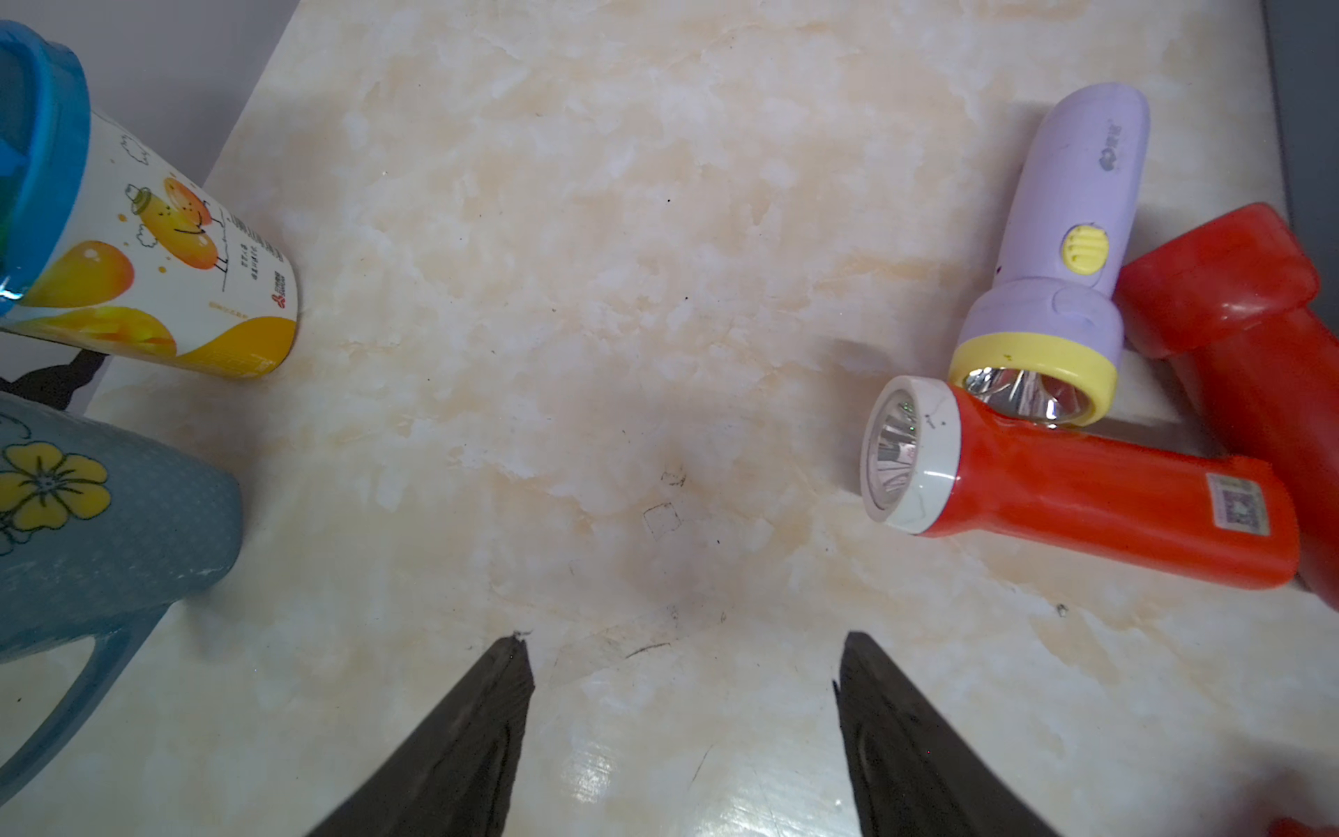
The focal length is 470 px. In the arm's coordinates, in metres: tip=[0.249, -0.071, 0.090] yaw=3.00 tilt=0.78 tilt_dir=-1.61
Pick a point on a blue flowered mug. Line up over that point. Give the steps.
Blue flowered mug: pixel (118, 515)
Where the gripper would land: (694, 620)
Offset right in the picture ≈ -0.182 m
Offset up in the picture ≈ 0.033 m
Picture right, in the arm's axes = (cos(yaw), sin(yaw)) = (cos(3.00), sin(3.00)) = (-0.990, 0.141)
Picture up, in the arm's axes = (-sin(yaw), cos(yaw)) = (-0.141, -0.990)
Move = offset right × picture right + offset up × picture up = -0.182 × (-0.990, 0.141) + 0.033 × (-0.141, -0.990) = (0.176, -0.058) m
Goal = tip + move = (0.249, -0.071) + (0.176, -0.058) = (0.425, -0.129) m
Length of the move = √(0.176² + (-0.058)²) = 0.185 m
Lined up already (within 0.02 m)? 0.185 ≥ 0.02, so no
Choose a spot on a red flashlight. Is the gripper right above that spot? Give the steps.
Red flashlight: pixel (1215, 294)
Where the gripper would land: (694, 620)
Offset right in the picture ≈ 0.167 m
Offset up in the picture ≈ 0.095 m
Picture right, in the arm's axes = (cos(yaw), sin(yaw)) = (cos(3.00), sin(3.00)) = (-0.990, 0.141)
Picture up, in the arm's axes = (-sin(yaw), cos(yaw)) = (-0.141, -0.990)
Move = offset right × picture right + offset up × picture up = 0.167 × (-0.990, 0.141) + 0.095 × (-0.141, -0.990) = (-0.179, -0.071) m
Goal = tip + move = (0.249, -0.071) + (-0.179, -0.071) = (0.070, -0.142) m
Length of the move = √((-0.179)² + (-0.071)²) = 0.193 m
Lined up (within 0.02 m)? 0.193 ≥ 0.02, so no
